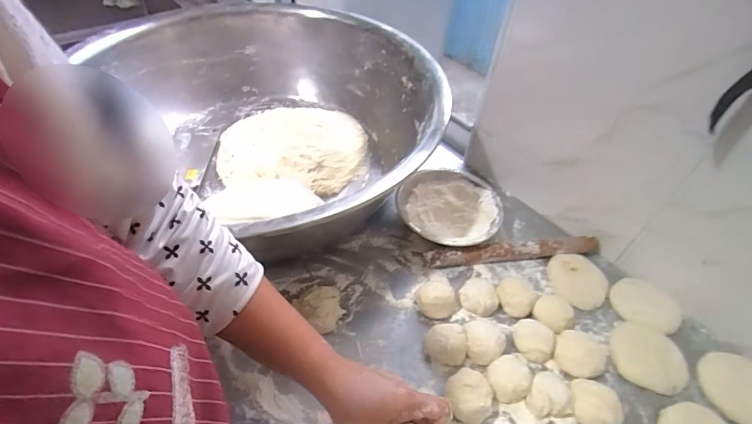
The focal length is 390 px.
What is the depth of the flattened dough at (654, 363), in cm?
52.8
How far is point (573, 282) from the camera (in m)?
0.61
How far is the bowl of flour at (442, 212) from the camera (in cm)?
67.3
